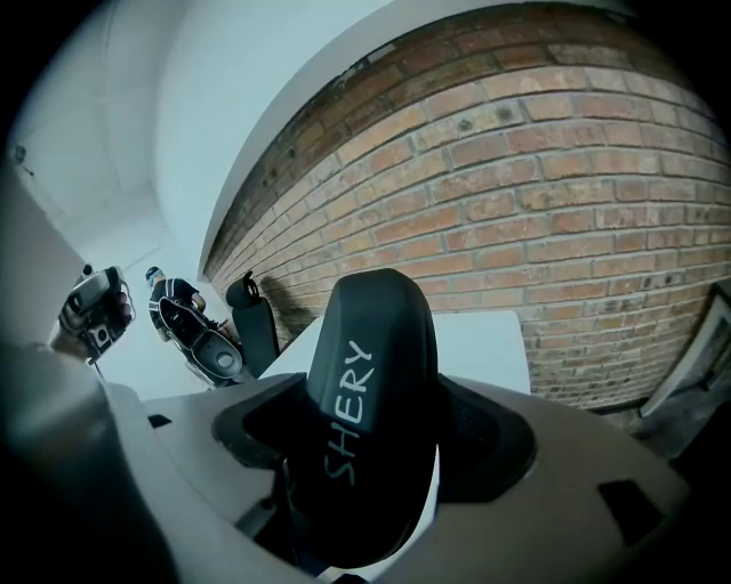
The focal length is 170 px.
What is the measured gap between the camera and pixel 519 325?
34.0cm

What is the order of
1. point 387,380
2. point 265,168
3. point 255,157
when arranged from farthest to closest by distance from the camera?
point 265,168 > point 255,157 > point 387,380

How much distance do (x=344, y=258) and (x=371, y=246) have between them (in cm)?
11.8

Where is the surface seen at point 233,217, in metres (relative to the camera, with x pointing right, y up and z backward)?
(-0.740, 0.422, -0.782)

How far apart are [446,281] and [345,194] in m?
0.37

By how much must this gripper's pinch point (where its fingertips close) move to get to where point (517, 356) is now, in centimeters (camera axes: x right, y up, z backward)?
(33.2, -8.4, -18.0)

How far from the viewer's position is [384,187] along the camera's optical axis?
0.39 m

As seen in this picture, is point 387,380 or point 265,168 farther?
point 265,168

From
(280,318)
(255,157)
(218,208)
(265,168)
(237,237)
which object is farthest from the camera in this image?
(280,318)

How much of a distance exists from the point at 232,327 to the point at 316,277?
1697mm

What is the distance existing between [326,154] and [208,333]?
1.67 meters

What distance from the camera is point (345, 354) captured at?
7.4 cm

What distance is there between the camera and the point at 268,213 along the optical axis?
631 mm

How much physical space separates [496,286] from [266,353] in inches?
39.44

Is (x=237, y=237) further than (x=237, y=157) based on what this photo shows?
Yes

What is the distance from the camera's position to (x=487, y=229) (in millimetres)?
328

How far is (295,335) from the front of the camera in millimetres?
1188

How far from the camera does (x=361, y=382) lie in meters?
0.07

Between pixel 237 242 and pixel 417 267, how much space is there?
41.99 inches

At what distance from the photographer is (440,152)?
0.941 feet

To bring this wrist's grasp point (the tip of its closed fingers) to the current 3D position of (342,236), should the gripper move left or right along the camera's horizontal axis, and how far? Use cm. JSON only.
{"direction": "left", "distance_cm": 6.8}

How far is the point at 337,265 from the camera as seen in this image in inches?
23.90

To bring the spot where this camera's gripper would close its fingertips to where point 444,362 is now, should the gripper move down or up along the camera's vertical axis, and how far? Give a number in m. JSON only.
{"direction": "down", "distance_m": 0.112}

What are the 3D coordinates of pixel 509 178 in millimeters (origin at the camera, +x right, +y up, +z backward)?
(289, 229, -248)

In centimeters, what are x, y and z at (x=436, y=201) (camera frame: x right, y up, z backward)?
(16.1, 20.8, -34.9)

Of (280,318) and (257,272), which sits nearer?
(257,272)

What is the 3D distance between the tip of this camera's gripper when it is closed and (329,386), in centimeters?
4.1
